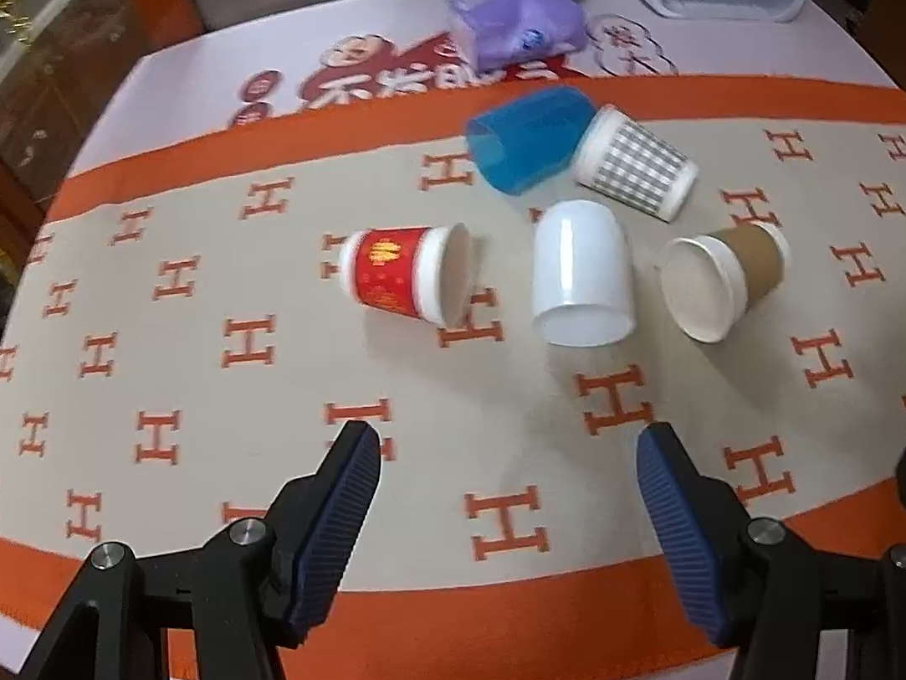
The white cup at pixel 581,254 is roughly 6.6 cm across.
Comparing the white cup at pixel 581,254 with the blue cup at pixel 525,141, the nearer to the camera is the white cup.
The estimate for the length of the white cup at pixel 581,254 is 10.4 cm.
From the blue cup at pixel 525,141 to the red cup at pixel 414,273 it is 15.4 cm.
